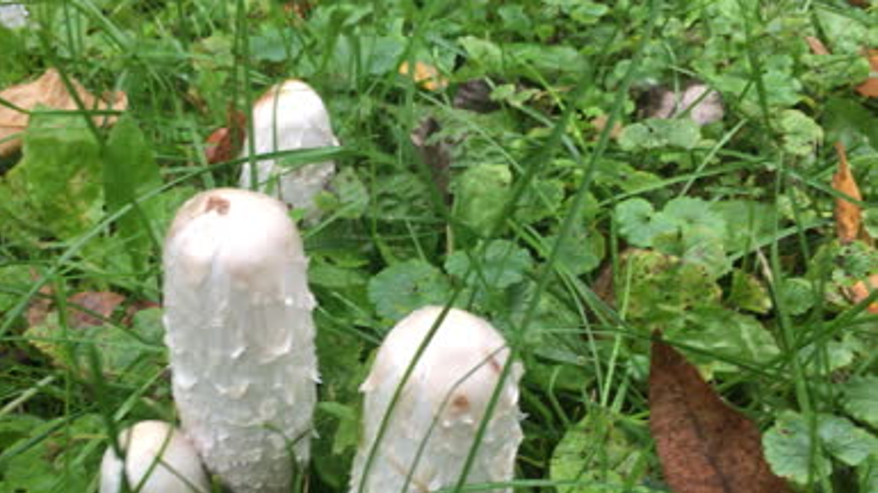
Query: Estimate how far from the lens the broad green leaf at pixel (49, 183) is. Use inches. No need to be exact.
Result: 22 inches, roughly.
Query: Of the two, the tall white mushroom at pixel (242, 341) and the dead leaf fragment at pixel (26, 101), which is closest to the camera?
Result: It looks like the tall white mushroom is nearer.
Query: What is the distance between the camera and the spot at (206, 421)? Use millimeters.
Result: I'd estimate 431 millimeters.
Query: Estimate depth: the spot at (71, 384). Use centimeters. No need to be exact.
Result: Close to 48 centimeters.
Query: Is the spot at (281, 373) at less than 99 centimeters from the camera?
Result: Yes.
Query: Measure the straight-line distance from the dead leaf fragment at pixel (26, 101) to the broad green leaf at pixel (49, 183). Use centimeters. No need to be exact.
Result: Approximately 10 centimeters.
